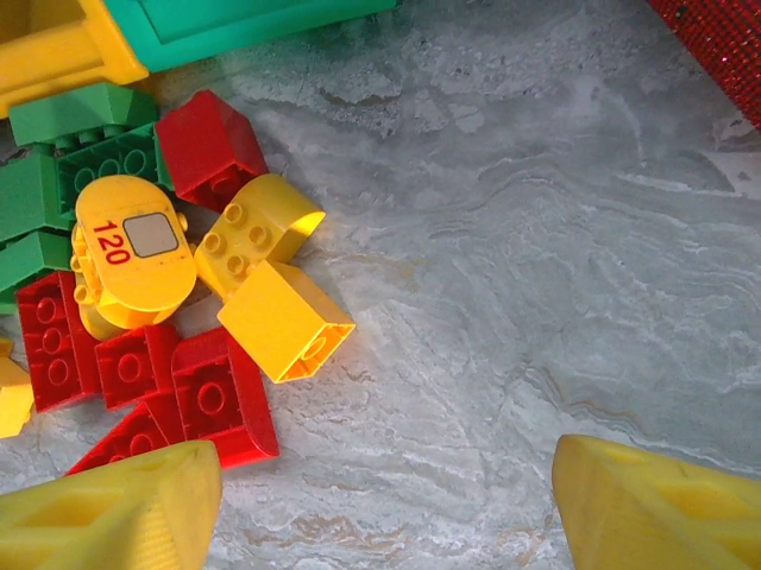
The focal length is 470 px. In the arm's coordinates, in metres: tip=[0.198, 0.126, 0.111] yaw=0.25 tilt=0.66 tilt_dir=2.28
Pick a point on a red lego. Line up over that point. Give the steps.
Red lego: at (209, 145)
Going straight down, the gripper lands at: (467, 406)
Offset right in the image ≈ -0.098 m
Offset up in the image ≈ 0.111 m
Image right, in the arm's axes = (cos(yaw), sin(yaw)) = (cos(0.25), sin(0.25)) = (0.969, 0.247)
Image up, in the arm's axes = (-sin(yaw), cos(yaw)) = (-0.247, 0.969)
Move = offset right * image right + offset up * image up = -0.098 * (0.969, 0.247) + 0.111 * (-0.247, 0.969) = (-0.122, 0.083) m
Target = tip + move = (0.198, 0.126) + (-0.122, 0.083) = (0.076, 0.209) m
Distance to move = sqrt((-0.122)^2 + 0.083^2) = 0.148 m
Lined up before the move (within 0.02 m)? 0.148 >= 0.02, so no
